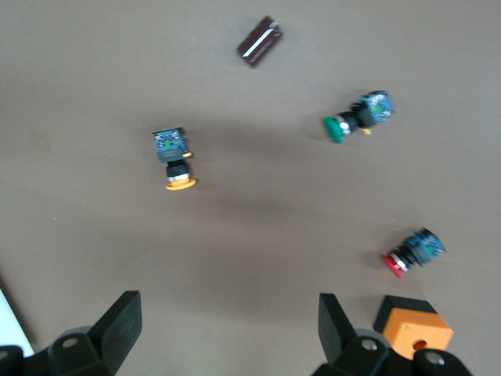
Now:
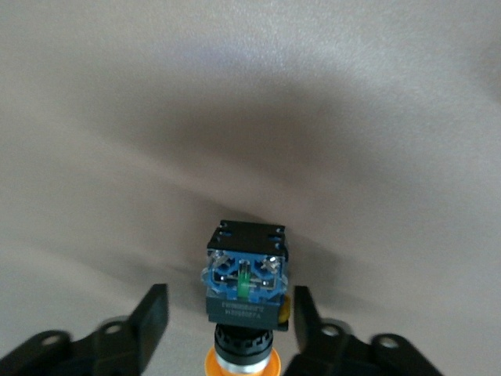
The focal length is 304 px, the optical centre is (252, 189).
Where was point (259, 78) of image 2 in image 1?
[155, 76]
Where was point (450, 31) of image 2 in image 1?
[206, 48]
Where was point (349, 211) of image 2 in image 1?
[200, 114]
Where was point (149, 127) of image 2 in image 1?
[124, 102]
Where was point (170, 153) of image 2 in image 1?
[134, 110]
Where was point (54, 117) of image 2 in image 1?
[90, 108]
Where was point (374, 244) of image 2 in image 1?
[214, 124]
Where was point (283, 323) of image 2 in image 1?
[187, 156]
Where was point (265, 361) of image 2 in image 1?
[185, 175]
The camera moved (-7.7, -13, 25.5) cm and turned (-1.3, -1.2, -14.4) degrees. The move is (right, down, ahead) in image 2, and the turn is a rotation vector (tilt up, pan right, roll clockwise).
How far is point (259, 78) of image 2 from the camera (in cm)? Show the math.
Same point in image 1: (155, 76)
Lens distortion: small
Without the rotation = (155, 76) rotated by (1.3, 1.2, 14.4) degrees = (193, 49)
Parallax in x = 193 − 259 = -66 px
Pixels from centre = 193 − 252 = -59 px
Depth = (focal length × move right − pixels from centre × move ahead) ÷ parallax = (304 × (-7.7) − (-59) × 25.5) ÷ (-66) = (-2340.8 − (-1504.5)) ÷ (-66) = -836.3 ÷ (-66) = 12.7 cm
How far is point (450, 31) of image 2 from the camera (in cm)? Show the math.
Same point in image 1: (206, 48)
Lens distortion: small
Without the rotation = (206, 48) rotated by (1.3, 1.2, 14.4) degrees = (250, 34)
Parallax in x = 250 − 450 = -200 px
Pixels from centre = 250 − 252 = -2 px
Depth = (focal length × move right − pixels from centre × move ahead) ÷ parallax = (304 × (-7.7) − (-2) × 25.5) ÷ (-200) = (-2340.8 − (-51)) ÷ (-200) = -2289.8 ÷ (-200) = 11.4 cm
